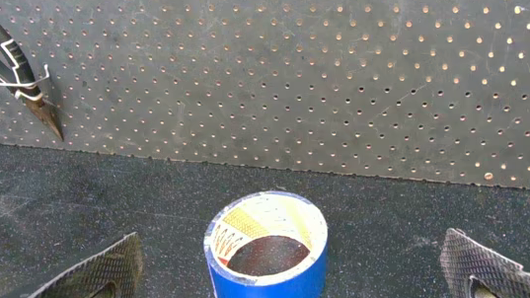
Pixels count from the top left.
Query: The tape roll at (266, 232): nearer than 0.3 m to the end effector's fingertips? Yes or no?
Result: Yes
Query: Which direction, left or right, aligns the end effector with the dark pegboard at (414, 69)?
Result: Right
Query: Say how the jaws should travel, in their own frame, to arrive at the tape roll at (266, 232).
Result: 0.025 m left, then 0.136 m down, then 0.138 m forward
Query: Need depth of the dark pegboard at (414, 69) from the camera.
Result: About 0.313 m
